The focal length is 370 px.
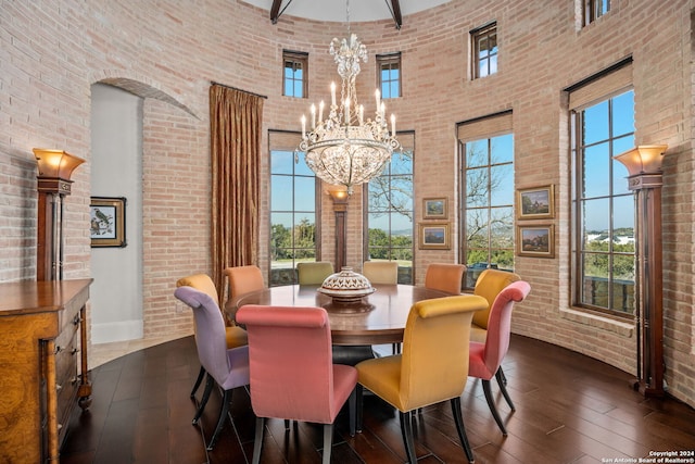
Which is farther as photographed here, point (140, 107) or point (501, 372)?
point (140, 107)

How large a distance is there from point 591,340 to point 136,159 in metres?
5.35

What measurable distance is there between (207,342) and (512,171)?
4164mm

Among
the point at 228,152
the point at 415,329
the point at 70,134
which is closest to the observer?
the point at 415,329

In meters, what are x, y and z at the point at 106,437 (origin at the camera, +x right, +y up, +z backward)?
(-1.50, -1.28, -2.33)

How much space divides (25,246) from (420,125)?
4.63m

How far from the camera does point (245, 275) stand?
359 centimetres

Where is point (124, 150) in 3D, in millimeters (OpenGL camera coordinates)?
(-2613, 954, -4371)

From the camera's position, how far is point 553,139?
163 inches

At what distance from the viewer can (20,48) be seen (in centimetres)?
276

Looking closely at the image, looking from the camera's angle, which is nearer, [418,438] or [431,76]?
[418,438]

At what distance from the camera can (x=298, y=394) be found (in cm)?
183

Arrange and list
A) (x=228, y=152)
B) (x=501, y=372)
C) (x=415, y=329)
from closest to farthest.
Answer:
(x=415, y=329) < (x=501, y=372) < (x=228, y=152)

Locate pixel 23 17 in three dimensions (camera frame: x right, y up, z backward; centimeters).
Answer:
(-244, 161, -281)

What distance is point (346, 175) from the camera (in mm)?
3082

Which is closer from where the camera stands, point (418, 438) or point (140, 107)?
point (418, 438)

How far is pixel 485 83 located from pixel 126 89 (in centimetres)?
436

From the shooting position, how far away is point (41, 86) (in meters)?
2.98

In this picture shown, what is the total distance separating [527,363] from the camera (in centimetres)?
355

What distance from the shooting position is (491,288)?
9.82 feet

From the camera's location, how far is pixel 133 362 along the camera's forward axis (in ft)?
11.9

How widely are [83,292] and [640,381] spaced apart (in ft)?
13.4

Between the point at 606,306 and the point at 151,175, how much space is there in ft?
17.0
